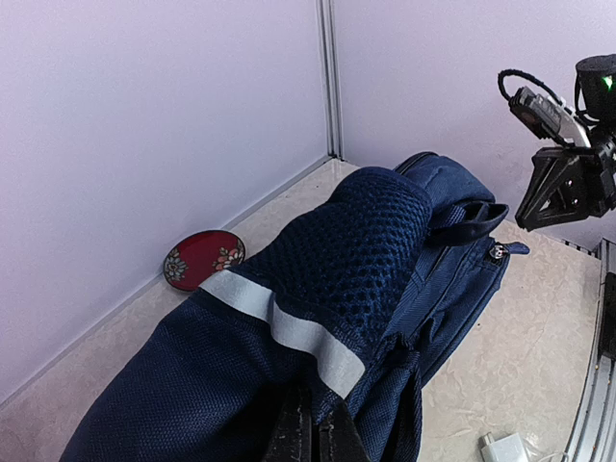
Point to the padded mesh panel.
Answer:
(356, 241)

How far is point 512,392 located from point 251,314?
1.466ft

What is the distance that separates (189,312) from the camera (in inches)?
3.92

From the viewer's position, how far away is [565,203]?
0.879 ft

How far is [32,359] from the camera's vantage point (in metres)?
0.443

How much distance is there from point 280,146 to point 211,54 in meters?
0.290

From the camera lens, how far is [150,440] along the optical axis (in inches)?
2.70

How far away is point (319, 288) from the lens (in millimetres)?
90

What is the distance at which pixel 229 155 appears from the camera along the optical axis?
67.5cm

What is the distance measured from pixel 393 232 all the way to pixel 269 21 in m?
0.681

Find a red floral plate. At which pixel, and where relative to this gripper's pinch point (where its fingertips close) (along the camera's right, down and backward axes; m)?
[202, 258], offset (-0.202, 0.000, -0.528)

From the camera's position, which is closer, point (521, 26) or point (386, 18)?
point (521, 26)

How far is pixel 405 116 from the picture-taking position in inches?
29.72

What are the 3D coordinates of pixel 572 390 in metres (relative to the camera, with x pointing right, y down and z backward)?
(0.375, 0.226, -0.345)

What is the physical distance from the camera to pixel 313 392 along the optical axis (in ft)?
0.257

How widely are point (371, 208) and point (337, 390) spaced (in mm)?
58

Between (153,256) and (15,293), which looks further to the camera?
(153,256)

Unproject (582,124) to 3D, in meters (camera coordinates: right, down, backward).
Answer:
(0.271, -0.106, -0.248)

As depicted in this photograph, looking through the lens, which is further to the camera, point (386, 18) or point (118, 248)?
point (386, 18)
